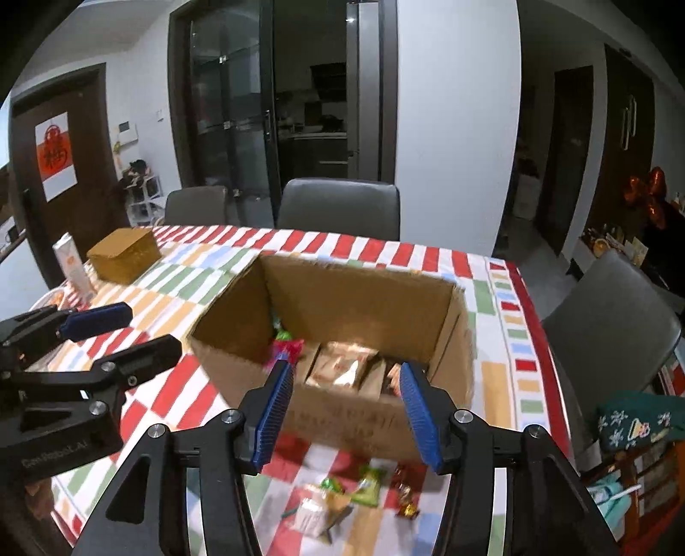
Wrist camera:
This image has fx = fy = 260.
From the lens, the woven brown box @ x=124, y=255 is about 48.9 centimetres away.
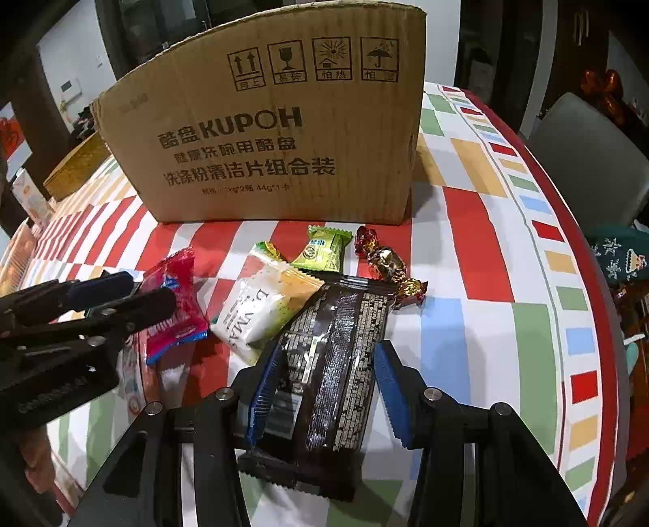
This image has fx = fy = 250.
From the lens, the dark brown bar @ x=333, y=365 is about 11.9 centimetres away.
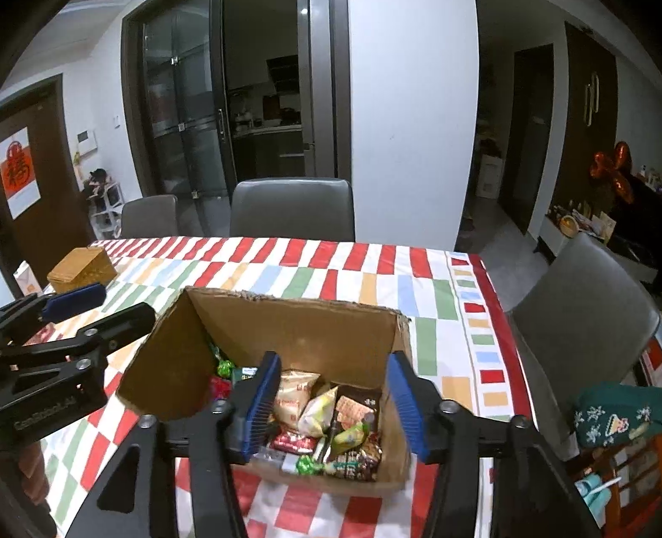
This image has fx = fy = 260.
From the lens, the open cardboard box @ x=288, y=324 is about 25.1 centimetres away.
